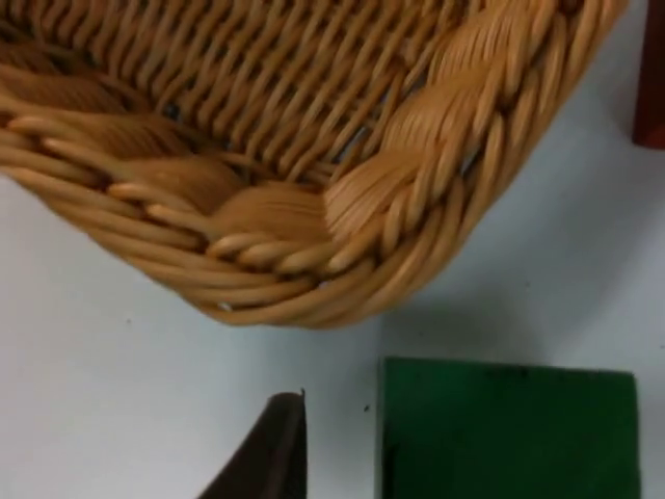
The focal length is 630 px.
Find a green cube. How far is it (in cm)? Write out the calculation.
Location: (509, 430)
Opposite edges: (378, 427), (638, 427)
Apparent span = 638 - 378 = 260 px
True span ≈ 4.9 cm
Depth = focal length · true span / apparent span = 630 · 4.9 / 260 = 11.9 cm
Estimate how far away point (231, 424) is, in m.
0.172
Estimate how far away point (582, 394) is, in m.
0.123
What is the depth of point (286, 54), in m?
0.175
